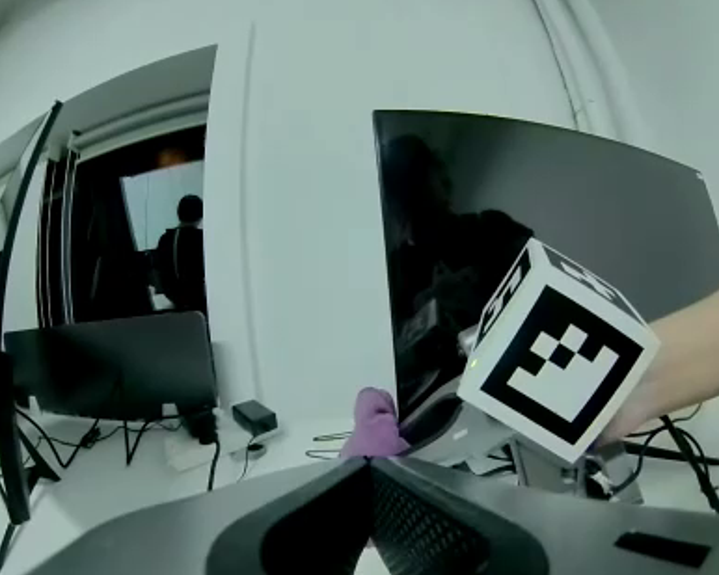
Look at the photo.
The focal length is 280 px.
Q1. what depth is the spot at (172,326) at
A1. About 54.7 centimetres

Q2. When you look at this photo, can you tell me which of the two, the point seen at (375,423) or the monitor seen at (602,196), is positioned farther away from the camera that took it?
A2. The monitor

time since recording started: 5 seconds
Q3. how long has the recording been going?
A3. it's been going for 5 seconds.

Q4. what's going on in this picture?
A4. a gripper camera looks over a white desk with dark screens, cables, a soft-looking purple thing and someone's arm behind a cube with black and white markers.

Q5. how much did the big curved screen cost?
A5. can't tell from a photo

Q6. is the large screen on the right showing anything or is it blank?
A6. it's blank, with just dark reflections on it.

